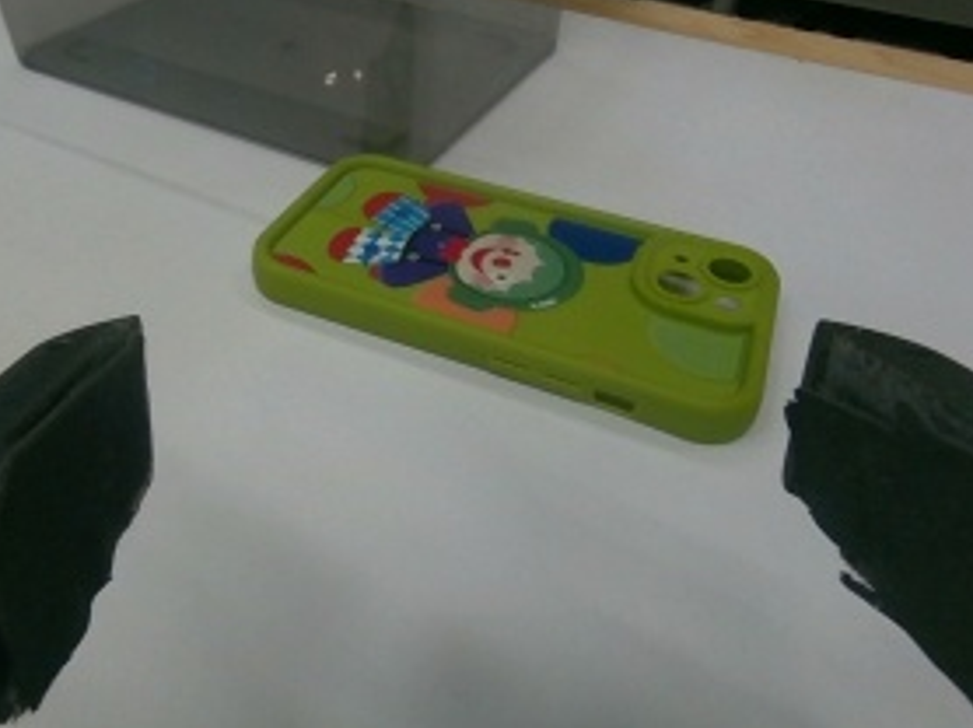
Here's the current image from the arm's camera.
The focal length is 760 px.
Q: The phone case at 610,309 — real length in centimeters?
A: 14.9 centimeters
